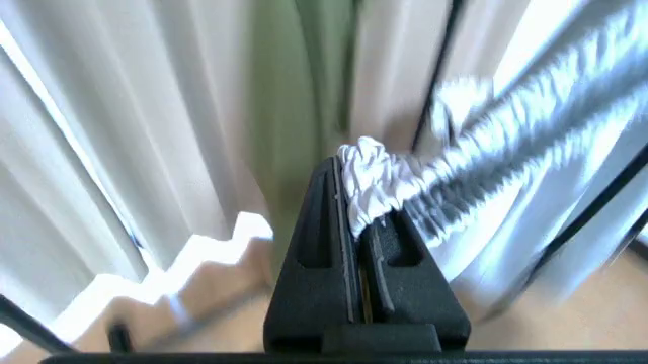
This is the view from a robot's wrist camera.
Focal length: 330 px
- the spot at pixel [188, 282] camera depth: 36.0 inches.
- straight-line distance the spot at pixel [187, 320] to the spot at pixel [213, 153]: 18.0 inches.
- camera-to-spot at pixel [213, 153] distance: 28.5 inches.
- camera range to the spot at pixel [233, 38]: 23.1 inches.
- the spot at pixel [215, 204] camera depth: 32.7 inches.
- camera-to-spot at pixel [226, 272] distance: 37.1 inches.
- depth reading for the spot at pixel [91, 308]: 32.9 inches.
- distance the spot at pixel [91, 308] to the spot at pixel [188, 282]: 9.4 inches.
